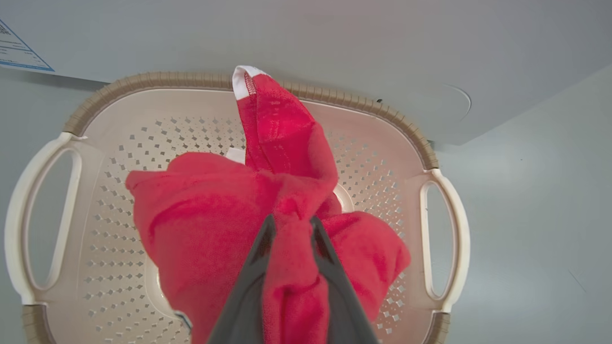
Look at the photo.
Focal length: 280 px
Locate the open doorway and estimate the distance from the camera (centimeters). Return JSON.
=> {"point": null, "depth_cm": null}
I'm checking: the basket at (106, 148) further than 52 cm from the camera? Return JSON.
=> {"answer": false}
